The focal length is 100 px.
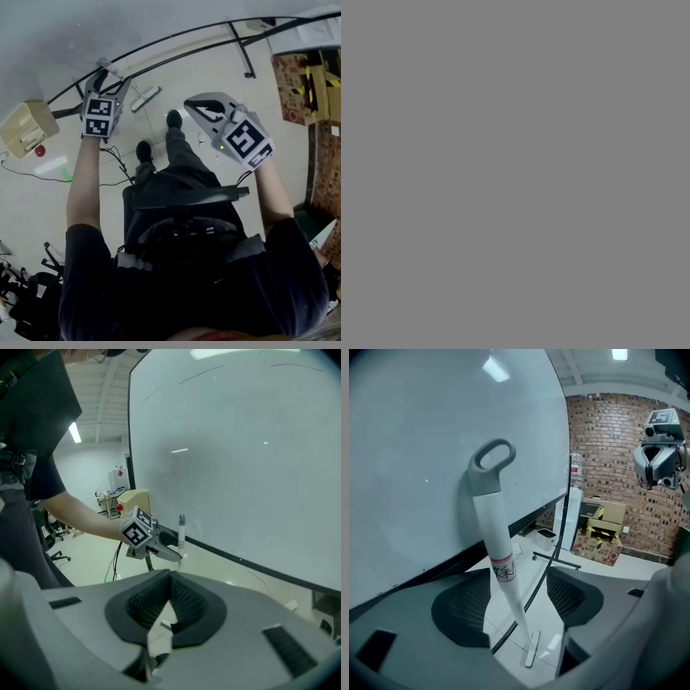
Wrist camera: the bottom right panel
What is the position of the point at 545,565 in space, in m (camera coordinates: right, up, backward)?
(0.313, -0.552, -1.123)

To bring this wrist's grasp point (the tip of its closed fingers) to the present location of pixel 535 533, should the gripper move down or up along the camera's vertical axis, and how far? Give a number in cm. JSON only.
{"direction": "down", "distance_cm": 21.9}

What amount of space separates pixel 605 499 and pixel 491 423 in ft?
5.583

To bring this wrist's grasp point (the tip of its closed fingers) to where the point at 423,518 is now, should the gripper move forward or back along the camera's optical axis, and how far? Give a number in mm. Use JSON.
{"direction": "back", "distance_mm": 64}

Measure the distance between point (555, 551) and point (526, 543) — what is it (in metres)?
0.798

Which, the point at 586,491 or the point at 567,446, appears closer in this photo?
the point at 567,446

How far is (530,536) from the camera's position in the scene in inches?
69.31

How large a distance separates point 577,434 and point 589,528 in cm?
139.5

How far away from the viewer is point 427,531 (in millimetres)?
53

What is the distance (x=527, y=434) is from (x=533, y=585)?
3.583 ft

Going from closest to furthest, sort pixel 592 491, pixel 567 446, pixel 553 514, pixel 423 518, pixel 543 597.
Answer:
pixel 423 518 < pixel 567 446 < pixel 543 597 < pixel 592 491 < pixel 553 514

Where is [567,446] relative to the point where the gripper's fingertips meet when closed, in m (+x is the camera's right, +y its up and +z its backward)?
(0.357, 0.586, -0.482)

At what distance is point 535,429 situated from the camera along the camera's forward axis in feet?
0.493

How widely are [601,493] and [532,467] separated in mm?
1583

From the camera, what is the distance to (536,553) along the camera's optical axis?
1.210m

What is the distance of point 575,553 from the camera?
1.268 meters

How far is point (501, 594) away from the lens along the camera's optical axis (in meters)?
0.793

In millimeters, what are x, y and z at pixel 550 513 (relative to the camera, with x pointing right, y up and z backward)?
(558, 113, -1767)

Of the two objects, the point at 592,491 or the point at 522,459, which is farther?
the point at 592,491

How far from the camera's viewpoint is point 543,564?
114.2 centimetres

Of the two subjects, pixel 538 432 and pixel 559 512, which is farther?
pixel 559 512

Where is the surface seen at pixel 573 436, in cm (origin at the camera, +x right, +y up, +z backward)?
(83.7, 127.0, -115.3)

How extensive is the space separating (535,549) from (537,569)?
1.272 feet

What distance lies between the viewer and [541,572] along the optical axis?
1.032 m

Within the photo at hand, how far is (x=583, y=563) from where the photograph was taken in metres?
1.104

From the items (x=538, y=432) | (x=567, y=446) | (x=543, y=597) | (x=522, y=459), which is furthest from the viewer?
(x=543, y=597)

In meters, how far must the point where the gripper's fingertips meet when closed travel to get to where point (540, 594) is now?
0.943
